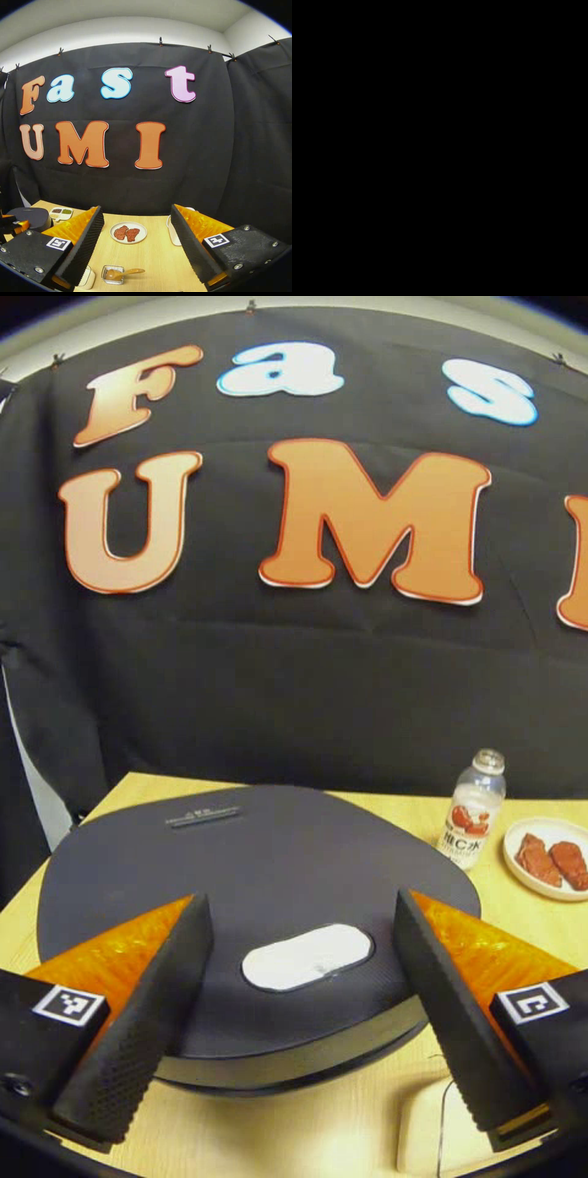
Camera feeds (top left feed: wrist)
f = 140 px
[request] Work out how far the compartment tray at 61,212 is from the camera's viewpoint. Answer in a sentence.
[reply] The range from the camera to the compartment tray at 61,212 is 71.0 cm.
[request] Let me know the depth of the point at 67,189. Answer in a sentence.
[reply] The camera is separated from the point at 67,189 by 82.8 cm.
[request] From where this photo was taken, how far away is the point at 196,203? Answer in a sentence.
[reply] By my estimate, the point at 196,203 is 84.0 cm from the camera.
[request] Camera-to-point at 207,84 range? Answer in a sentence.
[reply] By my estimate, the point at 207,84 is 74.6 cm from the camera.
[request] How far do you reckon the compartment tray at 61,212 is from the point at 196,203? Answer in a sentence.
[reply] From the compartment tray at 61,212 to the point at 196,203 it is 92.2 cm.
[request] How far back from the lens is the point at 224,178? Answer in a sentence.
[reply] From where the picture was taken, the point at 224,178 is about 81.1 cm away.
